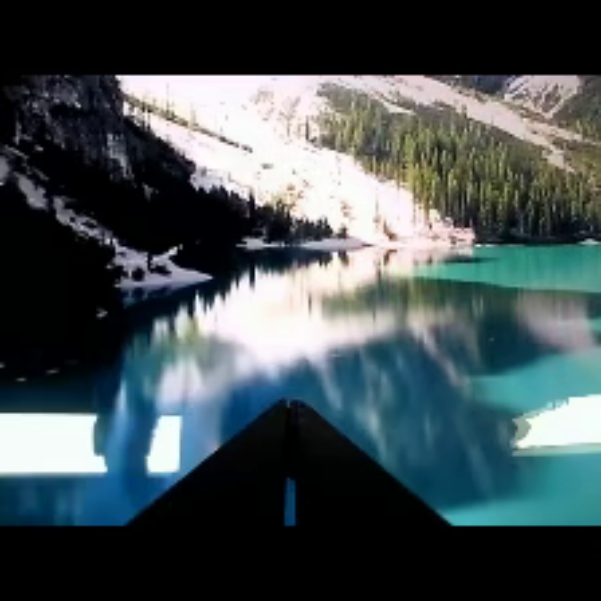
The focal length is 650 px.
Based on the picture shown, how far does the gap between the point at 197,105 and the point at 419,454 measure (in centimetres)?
29.5

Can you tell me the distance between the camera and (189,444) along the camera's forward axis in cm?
44.0

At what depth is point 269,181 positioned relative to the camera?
465 mm

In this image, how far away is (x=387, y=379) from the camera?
0.47m

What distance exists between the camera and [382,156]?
48.0 cm

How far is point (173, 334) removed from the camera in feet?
1.46

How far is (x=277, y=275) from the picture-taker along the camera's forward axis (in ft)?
1.51

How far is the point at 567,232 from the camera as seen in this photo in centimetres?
50.3

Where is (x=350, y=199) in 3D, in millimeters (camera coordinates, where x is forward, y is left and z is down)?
(474, -51, -82)

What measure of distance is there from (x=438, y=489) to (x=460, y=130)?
0.885 feet

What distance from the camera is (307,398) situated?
456mm

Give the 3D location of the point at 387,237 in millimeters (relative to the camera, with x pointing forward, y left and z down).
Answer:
(477, -79, -55)

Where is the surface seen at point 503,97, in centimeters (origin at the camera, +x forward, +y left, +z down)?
(49.7, -17.1, -16.5)

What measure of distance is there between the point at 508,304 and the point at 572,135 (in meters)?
0.14

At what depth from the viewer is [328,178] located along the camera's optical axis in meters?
0.47

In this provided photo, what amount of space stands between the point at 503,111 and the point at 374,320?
0.636 ft

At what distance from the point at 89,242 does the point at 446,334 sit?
0.26m

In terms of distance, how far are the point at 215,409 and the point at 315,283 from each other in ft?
0.37
